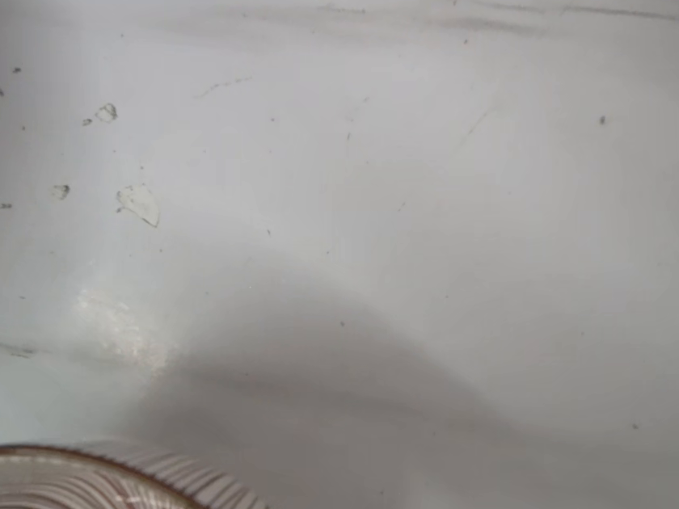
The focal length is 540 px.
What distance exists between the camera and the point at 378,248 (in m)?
0.14

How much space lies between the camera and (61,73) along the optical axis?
0.15 meters

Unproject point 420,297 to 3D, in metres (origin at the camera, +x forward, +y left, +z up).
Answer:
(0.136, -0.021, -0.010)

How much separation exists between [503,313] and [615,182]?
39 mm

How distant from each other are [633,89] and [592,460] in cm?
8.4

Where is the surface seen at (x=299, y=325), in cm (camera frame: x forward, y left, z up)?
(14.0, 1.0, -1.7)

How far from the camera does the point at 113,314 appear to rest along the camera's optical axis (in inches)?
5.81

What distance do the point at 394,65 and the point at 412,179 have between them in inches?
1.05

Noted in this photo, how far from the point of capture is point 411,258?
0.14m

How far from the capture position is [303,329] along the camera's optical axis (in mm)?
140

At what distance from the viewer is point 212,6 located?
0.14 meters

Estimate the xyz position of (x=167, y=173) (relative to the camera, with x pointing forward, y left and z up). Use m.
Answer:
(0.145, 0.045, 0.020)

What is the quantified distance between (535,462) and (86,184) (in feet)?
0.44

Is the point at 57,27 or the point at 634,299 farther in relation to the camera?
the point at 57,27

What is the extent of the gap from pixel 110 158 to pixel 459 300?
0.10 metres

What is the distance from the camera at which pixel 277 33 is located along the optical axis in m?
0.14

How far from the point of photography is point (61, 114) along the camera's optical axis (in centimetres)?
14.9

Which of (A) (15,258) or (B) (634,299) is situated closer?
(B) (634,299)

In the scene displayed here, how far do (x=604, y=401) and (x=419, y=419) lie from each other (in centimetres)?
4.5

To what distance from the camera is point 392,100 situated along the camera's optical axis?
13.6cm
